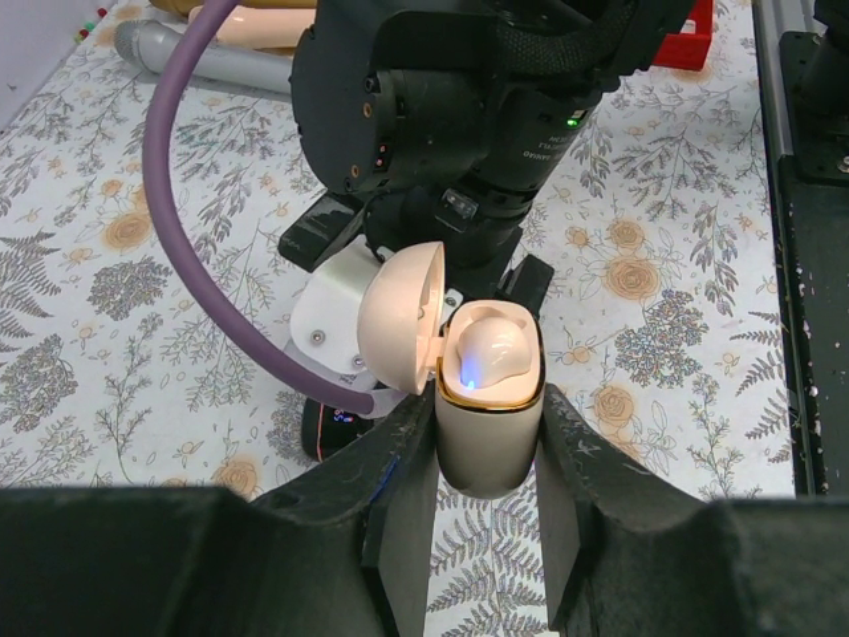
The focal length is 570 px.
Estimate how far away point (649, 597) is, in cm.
4.9
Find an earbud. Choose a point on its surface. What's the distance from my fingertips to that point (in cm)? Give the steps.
Where the fingertips would meet: pixel (486, 396), depth ≈ 14.9 cm
Earbud: pixel (494, 351), depth ≈ 11.2 cm
Forward = object depth - fingertip depth = 11.2 - 14.9 = -3.7 cm
Right of the fingertips ≈ 0.2 cm
Down from the fingertips ≈ -1.4 cm
Total distance = sqrt(forward^2 + right^2 + down^2) = sqrt((-3.7)^2 + 0.2^2 + (-1.4)^2) = 4.0 cm
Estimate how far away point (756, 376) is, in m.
0.39
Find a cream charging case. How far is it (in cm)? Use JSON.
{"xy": [486, 414], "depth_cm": 10.7}
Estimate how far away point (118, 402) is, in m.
0.39
